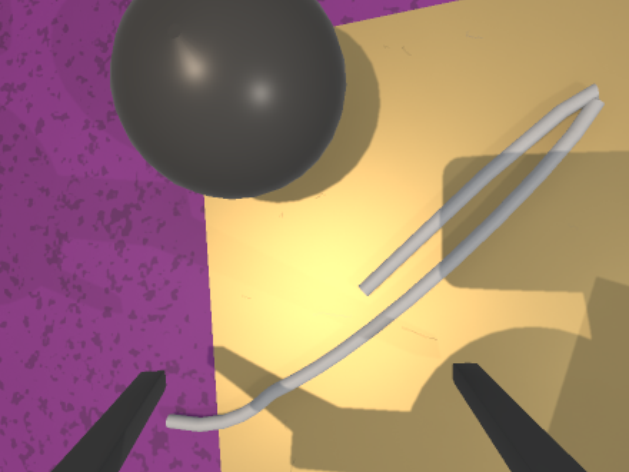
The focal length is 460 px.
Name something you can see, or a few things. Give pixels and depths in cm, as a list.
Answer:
- ball (228, 76): 9.7 cm

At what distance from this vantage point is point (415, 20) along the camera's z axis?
0.149 meters

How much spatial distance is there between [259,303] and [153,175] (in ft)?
0.205

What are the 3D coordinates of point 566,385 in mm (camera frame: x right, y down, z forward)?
(72, 43, 135)

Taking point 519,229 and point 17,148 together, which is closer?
point 519,229

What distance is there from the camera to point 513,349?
13.8 cm

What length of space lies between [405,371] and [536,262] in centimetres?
5.1

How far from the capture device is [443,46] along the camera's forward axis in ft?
0.483

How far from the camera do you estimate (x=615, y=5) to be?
137 mm

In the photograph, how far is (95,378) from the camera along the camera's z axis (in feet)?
0.554

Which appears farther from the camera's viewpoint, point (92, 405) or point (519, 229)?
point (92, 405)

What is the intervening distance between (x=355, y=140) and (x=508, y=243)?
57 mm

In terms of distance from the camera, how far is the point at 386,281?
147mm

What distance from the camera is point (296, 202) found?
6.11 inches

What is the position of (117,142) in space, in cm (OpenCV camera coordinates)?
(-7.5, -3.6, 17.2)

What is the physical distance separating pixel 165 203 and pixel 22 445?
0.355 ft

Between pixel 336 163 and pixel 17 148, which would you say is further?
pixel 17 148

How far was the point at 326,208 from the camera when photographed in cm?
15.3
